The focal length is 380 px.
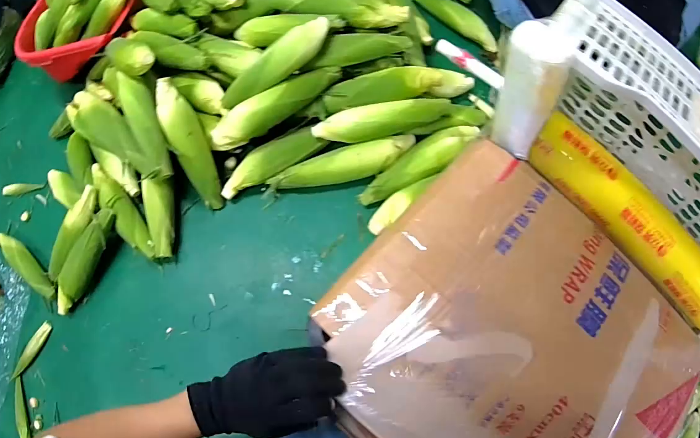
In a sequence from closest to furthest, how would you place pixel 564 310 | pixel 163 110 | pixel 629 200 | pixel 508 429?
pixel 508 429, pixel 564 310, pixel 629 200, pixel 163 110

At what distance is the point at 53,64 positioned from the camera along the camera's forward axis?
0.646m

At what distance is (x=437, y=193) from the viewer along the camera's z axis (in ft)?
1.406

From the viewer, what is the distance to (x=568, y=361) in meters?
0.343

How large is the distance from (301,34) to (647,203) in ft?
2.013

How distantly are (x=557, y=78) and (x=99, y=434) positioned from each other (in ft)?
1.861

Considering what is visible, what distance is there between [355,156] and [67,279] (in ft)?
2.108

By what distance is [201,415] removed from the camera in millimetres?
326

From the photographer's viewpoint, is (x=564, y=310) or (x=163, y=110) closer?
(x=564, y=310)

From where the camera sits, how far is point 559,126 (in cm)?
44.2

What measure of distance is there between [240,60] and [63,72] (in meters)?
0.509

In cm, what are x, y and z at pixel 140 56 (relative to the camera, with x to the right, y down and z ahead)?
(-36.9, -27.9, 55.3)

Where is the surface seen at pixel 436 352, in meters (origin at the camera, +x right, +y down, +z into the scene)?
(0.087, 0.134, 0.358)

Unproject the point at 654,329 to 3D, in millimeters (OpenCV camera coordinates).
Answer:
(376, 149, 345)

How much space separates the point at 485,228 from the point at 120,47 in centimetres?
71.4

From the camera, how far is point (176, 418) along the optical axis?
31.5 cm

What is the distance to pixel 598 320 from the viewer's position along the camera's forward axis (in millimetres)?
355

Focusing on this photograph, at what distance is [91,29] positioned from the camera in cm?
65.5

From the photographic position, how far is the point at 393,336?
0.366 metres

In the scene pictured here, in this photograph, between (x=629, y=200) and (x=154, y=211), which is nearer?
(x=629, y=200)

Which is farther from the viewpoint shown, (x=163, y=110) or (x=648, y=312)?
(x=163, y=110)

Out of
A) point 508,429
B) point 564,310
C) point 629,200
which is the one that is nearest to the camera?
point 508,429

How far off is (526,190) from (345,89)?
40.1 cm
